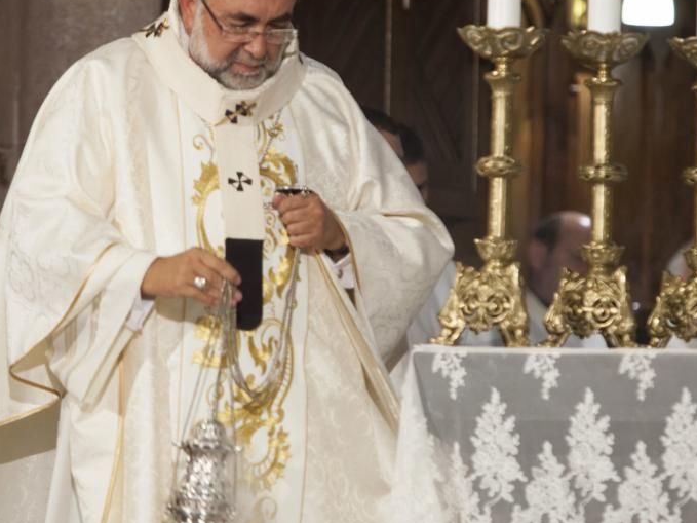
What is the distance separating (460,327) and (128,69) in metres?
1.12

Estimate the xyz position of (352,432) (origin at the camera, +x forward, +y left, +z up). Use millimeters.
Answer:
(8673, -9, -375)

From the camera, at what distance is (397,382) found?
31.0ft

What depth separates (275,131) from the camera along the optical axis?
8.99 m

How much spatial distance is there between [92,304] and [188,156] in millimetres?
610

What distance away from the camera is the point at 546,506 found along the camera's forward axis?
7.64 meters

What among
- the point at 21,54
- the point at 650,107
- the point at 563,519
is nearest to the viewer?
the point at 563,519

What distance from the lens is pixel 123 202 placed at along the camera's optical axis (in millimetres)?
8584

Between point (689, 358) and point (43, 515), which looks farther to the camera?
point (43, 515)

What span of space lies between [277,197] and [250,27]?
451 millimetres

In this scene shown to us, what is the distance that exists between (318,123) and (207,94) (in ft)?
1.44

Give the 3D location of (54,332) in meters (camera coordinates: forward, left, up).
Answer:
(8.40, 0.63, -0.15)

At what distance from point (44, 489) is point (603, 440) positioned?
6.81 ft

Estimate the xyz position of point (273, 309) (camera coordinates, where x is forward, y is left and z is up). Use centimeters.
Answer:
(869, 17, -11)

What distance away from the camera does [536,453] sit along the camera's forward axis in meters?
7.68

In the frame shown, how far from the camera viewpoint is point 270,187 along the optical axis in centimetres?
880

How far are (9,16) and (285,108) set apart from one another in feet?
15.3

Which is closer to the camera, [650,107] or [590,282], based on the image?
[590,282]

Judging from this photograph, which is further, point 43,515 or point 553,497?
point 43,515

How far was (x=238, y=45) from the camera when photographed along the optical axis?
8599 mm

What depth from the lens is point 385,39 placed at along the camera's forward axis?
51.7 feet

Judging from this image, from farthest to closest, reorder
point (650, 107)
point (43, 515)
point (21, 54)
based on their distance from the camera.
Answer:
point (650, 107) > point (21, 54) > point (43, 515)

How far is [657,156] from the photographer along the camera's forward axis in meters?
22.7
